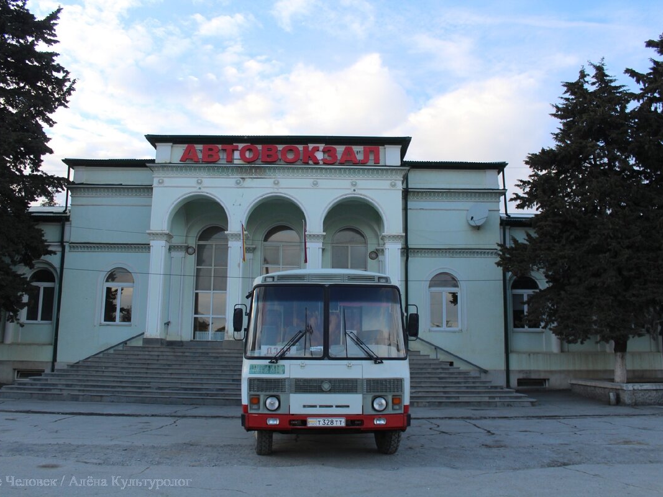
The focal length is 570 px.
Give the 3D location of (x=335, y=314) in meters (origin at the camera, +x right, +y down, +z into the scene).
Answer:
(0.06, 0.96, 8.38)

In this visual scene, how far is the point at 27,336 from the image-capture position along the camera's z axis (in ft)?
72.6

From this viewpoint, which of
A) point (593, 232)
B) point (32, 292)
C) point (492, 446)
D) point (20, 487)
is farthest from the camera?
point (32, 292)

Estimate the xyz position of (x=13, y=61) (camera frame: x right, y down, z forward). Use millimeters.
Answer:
(-10608, -6226, 19035)

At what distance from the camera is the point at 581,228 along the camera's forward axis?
17416mm

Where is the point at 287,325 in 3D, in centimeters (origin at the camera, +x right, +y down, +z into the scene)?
(-65, 113, 838)

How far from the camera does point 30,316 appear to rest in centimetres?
2238

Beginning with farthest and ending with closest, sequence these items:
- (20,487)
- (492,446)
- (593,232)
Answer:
(593,232)
(492,446)
(20,487)

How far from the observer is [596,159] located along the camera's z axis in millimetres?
17845

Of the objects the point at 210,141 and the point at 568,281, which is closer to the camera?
the point at 568,281

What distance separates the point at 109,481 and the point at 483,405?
1172 centimetres

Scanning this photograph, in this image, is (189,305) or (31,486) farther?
(189,305)

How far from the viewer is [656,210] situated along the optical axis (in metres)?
16.9

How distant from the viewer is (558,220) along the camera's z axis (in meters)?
17.5

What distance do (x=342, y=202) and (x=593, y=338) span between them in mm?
10622

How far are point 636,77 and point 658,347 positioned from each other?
9.97 m

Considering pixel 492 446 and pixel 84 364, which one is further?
pixel 84 364

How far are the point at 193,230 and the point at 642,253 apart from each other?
15.9 m

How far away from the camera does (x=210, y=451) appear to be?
9.18 meters

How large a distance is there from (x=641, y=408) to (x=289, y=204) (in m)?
13.9

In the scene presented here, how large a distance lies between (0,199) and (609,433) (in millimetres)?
18059

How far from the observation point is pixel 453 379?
17.8 m

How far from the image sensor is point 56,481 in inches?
272
